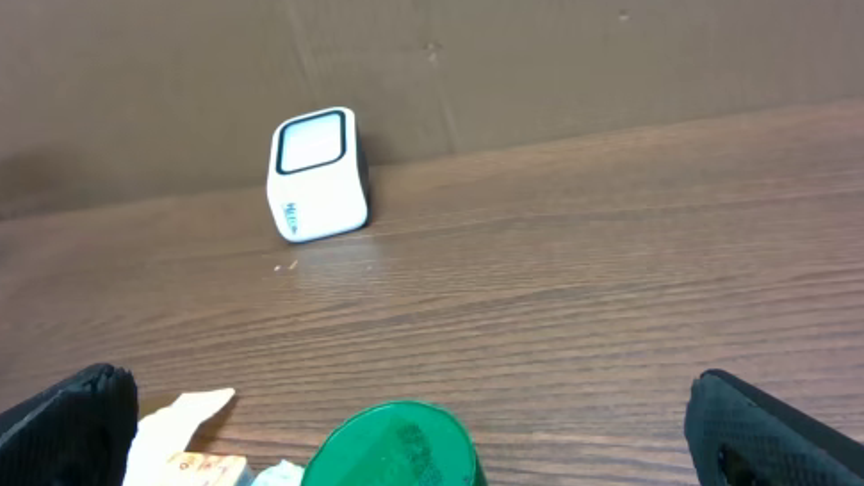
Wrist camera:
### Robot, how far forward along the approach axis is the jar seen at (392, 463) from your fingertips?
Around 7.6 centimetres to go.

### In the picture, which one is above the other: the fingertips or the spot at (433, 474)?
In the picture, the fingertips are above the spot at (433, 474).

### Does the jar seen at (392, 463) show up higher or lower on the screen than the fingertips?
The jar seen at (392, 463) is lower in the image.

